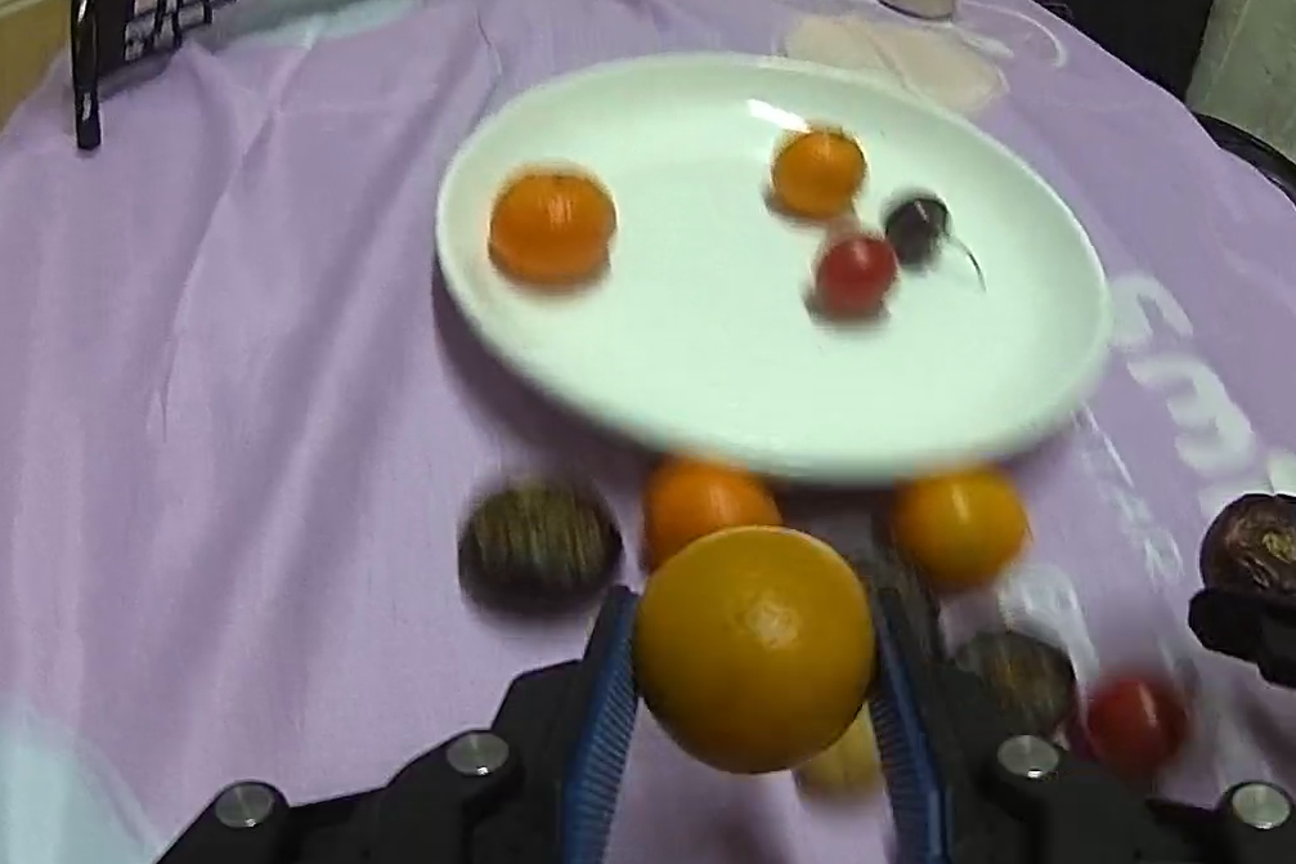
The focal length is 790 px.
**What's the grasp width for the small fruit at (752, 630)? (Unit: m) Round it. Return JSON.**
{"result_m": 0.03}

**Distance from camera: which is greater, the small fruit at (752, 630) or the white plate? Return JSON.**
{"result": "white plate"}

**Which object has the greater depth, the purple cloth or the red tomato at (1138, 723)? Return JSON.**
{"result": "purple cloth"}

